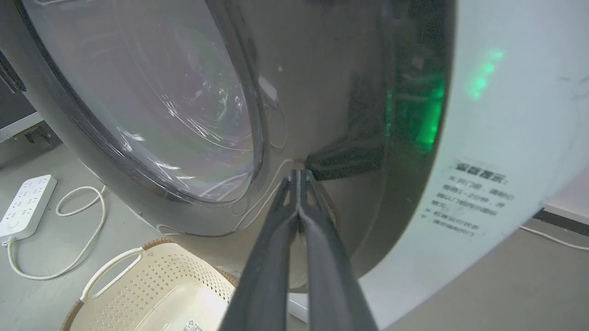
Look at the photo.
Query: How far does the point at (109, 252) lie from the point of view of this shot, in mm? Number only.
Result: 578
Query: How far is the point at (500, 50) from me, looking through this camera, in mm? Number only.
Result: 74
Query: So how far away from us is the point at (508, 138) in this picture, in mm? Number only.
Result: 88
Query: Camera distance of the point at (79, 214), in mm? Number only.
Result: 664
Query: need distance the point at (112, 146) to the point at (499, 167)
Use mm. Number only.
Result: 401
